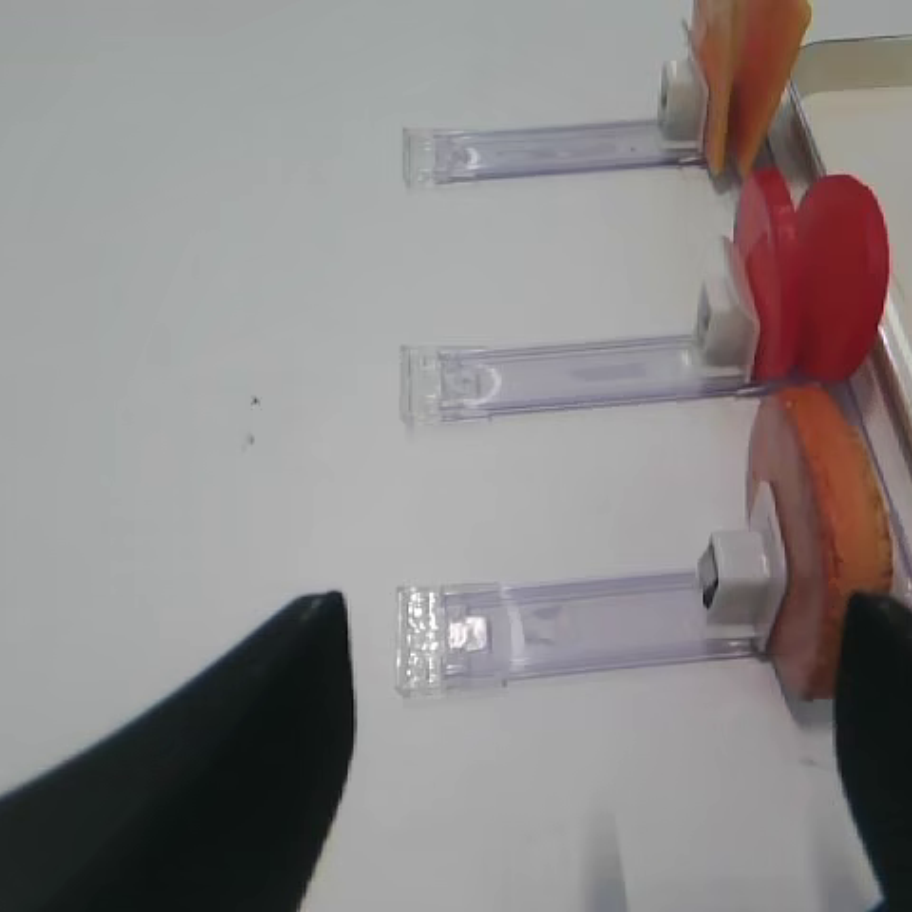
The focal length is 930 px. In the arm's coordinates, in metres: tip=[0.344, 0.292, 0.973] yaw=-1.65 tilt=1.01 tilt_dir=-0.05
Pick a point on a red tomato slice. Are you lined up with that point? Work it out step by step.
Red tomato slice: pixel (840, 223)
Going straight down, the gripper lands at: (617, 902)
Offset right in the image ≈ 0.090 m
Offset up in the image ≈ 0.211 m
Image right, in the arm's axes = (cos(yaw), sin(yaw)) = (cos(-1.65), sin(-1.65)) = (-0.079, -0.997)
Image up, in the arm's axes = (-sin(yaw), cos(yaw)) = (0.997, -0.079)
Move = offset right * image right + offset up * image up = 0.090 * (-0.079, -0.997) + 0.211 * (0.997, -0.079) = (0.203, -0.106) m
New position = tip + move = (0.344, 0.292) + (0.203, -0.106) = (0.547, 0.186) m
Distance to move = sqrt(0.203^2 + (-0.106)^2) = 0.229 m
Lined up (within 0.02 m)? 0.229 >= 0.02, so no
